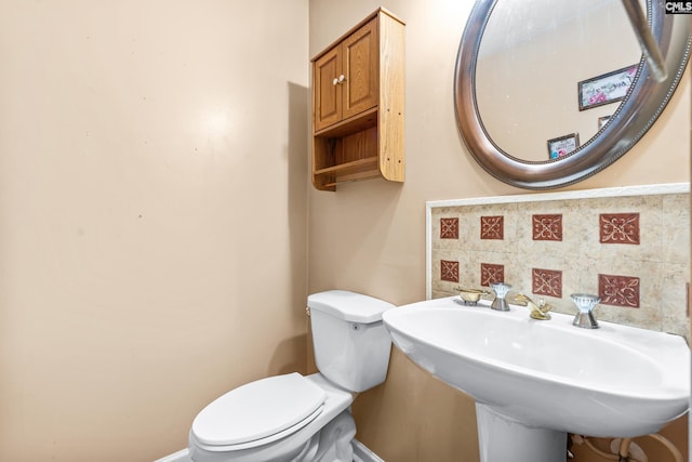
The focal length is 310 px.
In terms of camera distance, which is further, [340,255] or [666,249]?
[340,255]

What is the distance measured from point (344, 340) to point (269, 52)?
4.86 feet

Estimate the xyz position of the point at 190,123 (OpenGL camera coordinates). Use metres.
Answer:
(-0.70, 0.48, -1.41)

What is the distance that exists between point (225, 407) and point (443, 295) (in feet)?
2.81

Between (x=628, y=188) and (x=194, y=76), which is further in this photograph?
(x=194, y=76)

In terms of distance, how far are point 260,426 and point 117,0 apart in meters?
1.68

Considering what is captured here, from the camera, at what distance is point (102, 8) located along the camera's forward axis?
1.21 m

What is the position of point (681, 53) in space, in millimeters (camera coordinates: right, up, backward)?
(728, 385, -676)

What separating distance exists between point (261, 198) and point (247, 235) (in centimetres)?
20

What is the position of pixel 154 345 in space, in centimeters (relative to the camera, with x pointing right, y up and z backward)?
(-82, -49, -133)

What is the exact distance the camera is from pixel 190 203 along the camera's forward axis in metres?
1.41

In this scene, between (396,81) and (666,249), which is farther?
(396,81)

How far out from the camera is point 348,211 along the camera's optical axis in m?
1.52

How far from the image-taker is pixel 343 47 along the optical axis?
1332 millimetres

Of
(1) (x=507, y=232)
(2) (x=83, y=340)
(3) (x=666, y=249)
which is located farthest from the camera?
(2) (x=83, y=340)

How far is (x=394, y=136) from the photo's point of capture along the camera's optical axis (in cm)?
122

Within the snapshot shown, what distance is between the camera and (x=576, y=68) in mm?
832

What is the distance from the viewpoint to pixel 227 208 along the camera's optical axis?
1509 mm

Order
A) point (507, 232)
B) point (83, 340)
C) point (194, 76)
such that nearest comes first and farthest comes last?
point (507, 232) < point (83, 340) < point (194, 76)

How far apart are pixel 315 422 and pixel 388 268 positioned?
623 mm

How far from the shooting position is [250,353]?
1.58 meters

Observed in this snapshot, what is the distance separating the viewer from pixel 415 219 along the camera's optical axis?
1216 millimetres

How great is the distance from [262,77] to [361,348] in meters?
1.41
